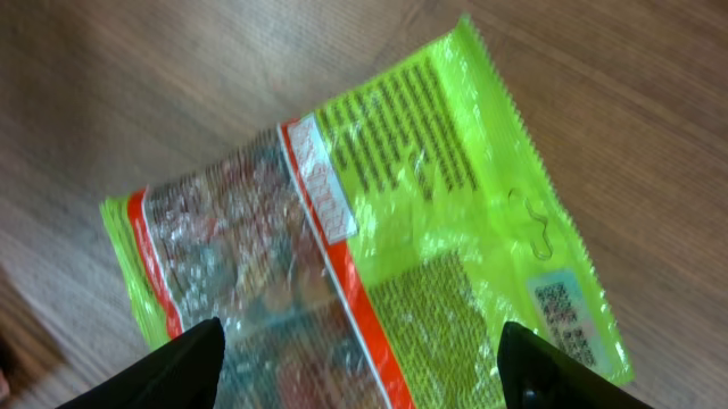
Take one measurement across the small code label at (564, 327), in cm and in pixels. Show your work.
Actual span ≈ 1.8 cm
Edge pixels: (548, 334), (592, 317)
Span in the image = √((592 - 548)² + (334 - 317)²) = 47 px
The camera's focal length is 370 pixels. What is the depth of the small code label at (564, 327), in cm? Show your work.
Depth = focal length · actual span / span in the image = 370 · 1.8 / 47 = 14.2 cm
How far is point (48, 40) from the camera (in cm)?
17.4
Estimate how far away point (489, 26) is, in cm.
15.1
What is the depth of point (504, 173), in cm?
14.9
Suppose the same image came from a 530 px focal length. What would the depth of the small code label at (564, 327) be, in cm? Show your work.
Depth = focal length · actual span / span in the image = 530 · 1.8 / 47 = 20.3 cm
